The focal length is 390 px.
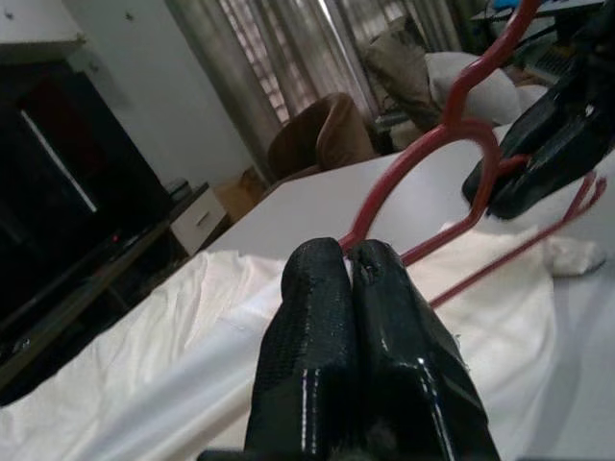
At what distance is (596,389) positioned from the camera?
7.73 inches

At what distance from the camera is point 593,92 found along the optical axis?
19.4 centimetres

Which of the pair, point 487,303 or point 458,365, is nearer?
point 458,365

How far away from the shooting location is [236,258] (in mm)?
630

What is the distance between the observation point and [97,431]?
0.371 m

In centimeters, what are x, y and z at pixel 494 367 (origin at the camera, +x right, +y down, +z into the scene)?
(11.2, 8.4, 23.4)

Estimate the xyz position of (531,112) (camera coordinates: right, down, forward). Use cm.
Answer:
(13.0, -6.8, 22.6)

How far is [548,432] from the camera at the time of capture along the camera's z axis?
19.1 centimetres

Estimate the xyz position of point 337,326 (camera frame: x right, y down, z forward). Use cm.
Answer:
(0.5, 1.6, 6.4)

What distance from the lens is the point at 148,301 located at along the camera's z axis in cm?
67.5

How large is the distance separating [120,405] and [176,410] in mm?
96

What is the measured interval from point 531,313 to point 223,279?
1.385 feet

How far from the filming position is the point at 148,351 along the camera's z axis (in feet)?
1.639

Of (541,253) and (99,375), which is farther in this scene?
(99,375)

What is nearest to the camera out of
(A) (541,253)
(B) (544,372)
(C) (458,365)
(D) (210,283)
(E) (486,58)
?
(C) (458,365)

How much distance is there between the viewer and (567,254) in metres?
0.281

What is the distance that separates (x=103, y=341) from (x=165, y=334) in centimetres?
17.4

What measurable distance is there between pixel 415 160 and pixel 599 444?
16.6 centimetres

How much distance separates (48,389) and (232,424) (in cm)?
41.3

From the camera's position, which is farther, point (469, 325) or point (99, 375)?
point (99, 375)

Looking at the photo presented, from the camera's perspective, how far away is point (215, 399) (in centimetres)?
34.1

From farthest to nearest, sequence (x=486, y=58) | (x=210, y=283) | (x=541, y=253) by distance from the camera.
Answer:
(x=210, y=283)
(x=541, y=253)
(x=486, y=58)

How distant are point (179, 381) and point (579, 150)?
0.383 m
